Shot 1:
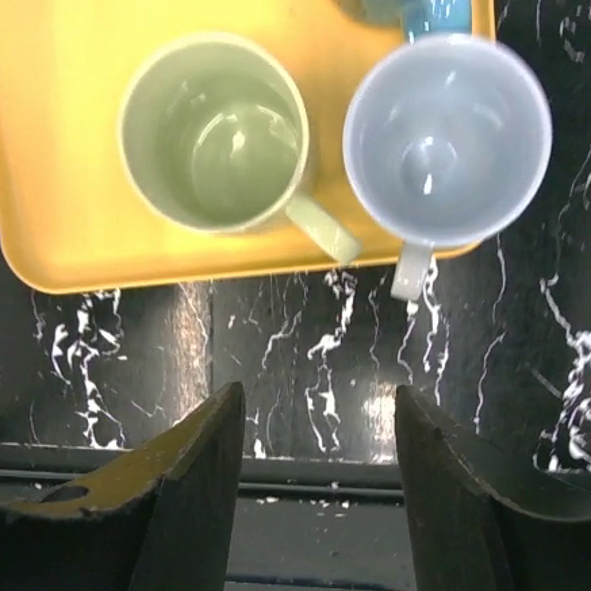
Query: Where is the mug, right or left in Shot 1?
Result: right
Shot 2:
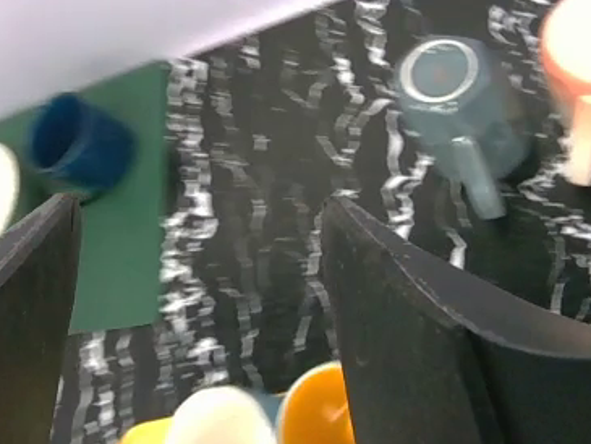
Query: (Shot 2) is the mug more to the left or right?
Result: right
